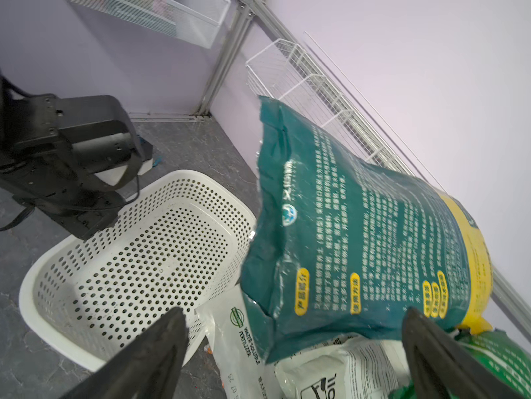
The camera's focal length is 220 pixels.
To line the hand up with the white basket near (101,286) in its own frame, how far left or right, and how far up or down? Left 0.322 m, then down 0.207 m.
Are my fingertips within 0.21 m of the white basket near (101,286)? No.
